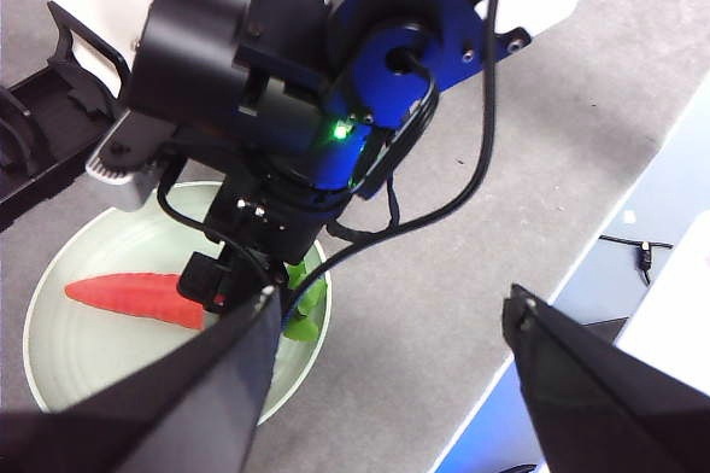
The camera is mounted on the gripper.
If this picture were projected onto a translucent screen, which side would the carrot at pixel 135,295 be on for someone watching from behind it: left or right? right
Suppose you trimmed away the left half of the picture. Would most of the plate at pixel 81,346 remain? no
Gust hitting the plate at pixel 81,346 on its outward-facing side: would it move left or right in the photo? right
